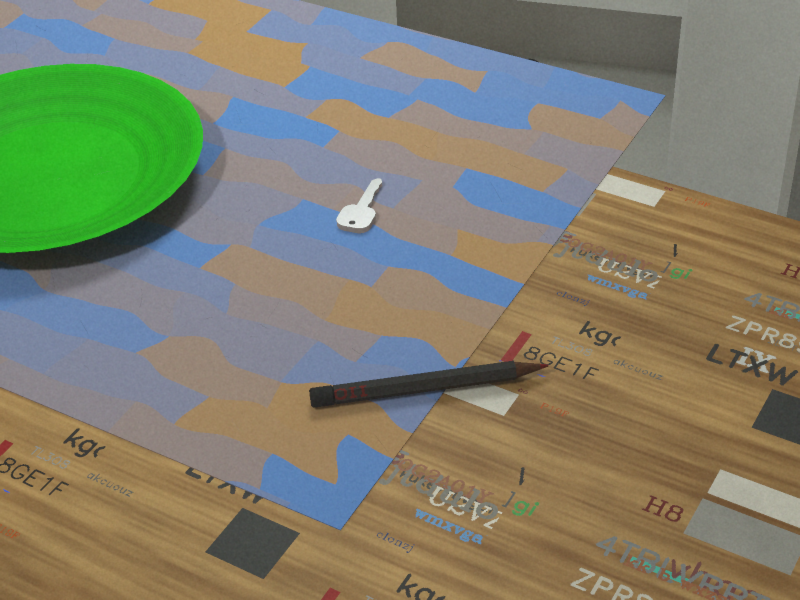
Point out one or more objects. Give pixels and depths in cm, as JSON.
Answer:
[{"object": "key", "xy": [360, 212], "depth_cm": 84.5}]

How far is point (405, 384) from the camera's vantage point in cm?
73.1

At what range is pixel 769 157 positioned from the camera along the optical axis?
172.3 cm

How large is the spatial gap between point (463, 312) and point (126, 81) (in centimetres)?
29.4

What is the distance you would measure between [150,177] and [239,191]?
2.09 inches

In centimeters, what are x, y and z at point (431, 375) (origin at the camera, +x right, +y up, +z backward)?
(1.6, -3.8, -73.4)

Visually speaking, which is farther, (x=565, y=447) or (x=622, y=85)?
(x=622, y=85)

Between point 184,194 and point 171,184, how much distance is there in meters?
0.025

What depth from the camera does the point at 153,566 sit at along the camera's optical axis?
2.172 ft

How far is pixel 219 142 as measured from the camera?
90.9 cm

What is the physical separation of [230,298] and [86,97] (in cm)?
21.4

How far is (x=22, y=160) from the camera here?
2.938 feet

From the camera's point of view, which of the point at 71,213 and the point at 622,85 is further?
the point at 622,85

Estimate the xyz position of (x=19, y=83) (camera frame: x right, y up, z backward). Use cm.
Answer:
(-24.2, 13.8, -93.6)

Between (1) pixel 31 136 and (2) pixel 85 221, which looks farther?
(1) pixel 31 136

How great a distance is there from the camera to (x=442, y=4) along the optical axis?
2.261m

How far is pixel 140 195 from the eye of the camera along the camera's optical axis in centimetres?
85.3

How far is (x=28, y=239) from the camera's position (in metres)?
0.823
